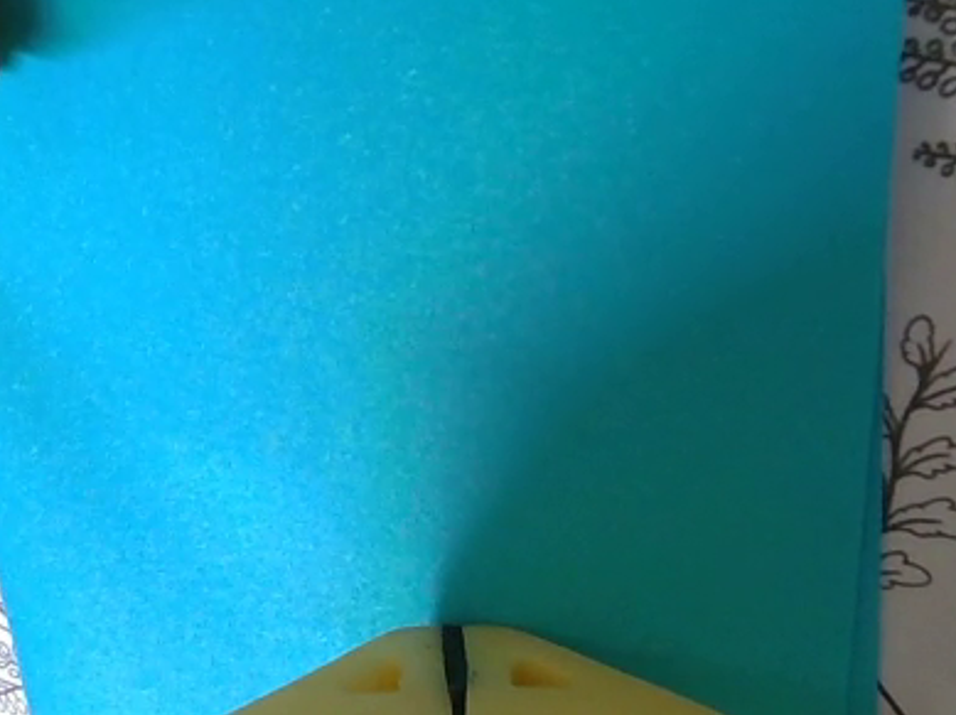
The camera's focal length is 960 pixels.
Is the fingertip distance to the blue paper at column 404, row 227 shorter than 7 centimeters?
yes

